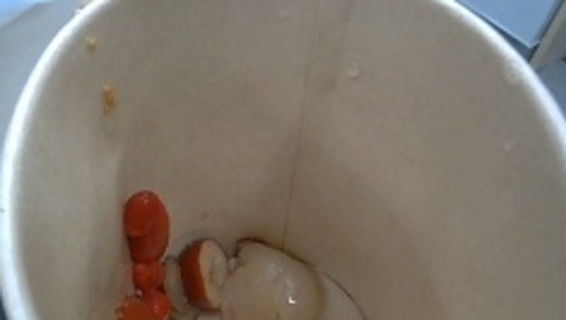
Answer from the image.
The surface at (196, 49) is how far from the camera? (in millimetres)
100 mm.
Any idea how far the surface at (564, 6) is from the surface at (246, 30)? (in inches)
61.2 in.
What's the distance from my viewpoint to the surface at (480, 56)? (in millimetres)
87 mm.
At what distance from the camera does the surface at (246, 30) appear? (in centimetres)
10.1 cm.
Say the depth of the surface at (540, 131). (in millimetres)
79 mm.
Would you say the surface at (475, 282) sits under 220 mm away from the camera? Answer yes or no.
Yes.
